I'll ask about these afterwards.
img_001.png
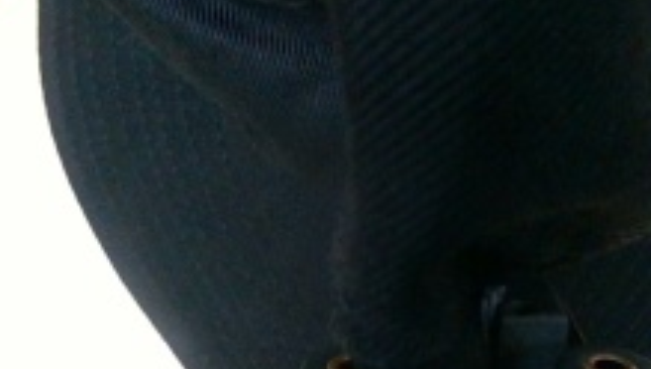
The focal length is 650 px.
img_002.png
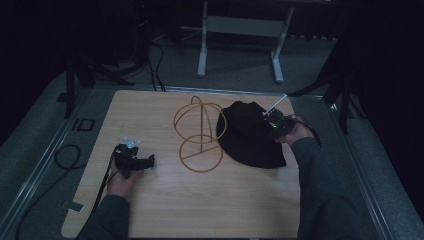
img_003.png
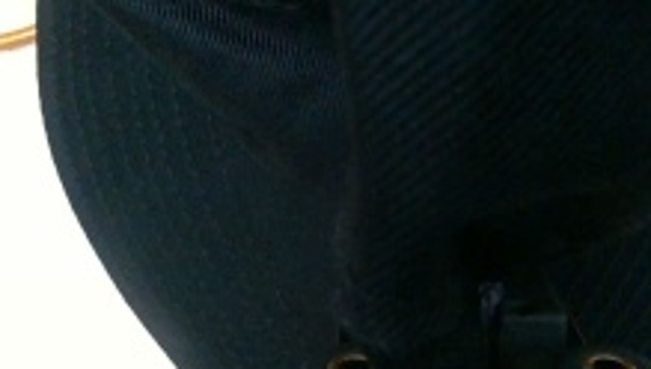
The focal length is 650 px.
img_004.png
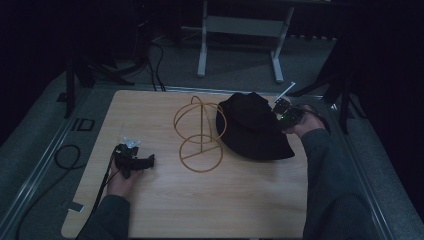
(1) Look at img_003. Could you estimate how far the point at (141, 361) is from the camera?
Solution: 252 mm
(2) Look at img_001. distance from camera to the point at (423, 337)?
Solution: 78 mm
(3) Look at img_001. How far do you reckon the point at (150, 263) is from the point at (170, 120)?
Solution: 37 mm
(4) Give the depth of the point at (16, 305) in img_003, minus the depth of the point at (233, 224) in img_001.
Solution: 91 mm
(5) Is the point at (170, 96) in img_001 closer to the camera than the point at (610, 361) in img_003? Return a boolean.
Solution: false
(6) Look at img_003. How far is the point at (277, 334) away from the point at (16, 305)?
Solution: 144 mm
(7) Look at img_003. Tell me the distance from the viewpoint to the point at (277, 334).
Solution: 160 mm
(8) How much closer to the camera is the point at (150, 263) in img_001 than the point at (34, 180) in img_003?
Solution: 92 mm
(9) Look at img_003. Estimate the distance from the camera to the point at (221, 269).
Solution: 165 mm
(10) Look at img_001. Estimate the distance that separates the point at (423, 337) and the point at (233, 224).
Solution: 94 mm
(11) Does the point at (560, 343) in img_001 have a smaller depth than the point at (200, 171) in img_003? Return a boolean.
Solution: true
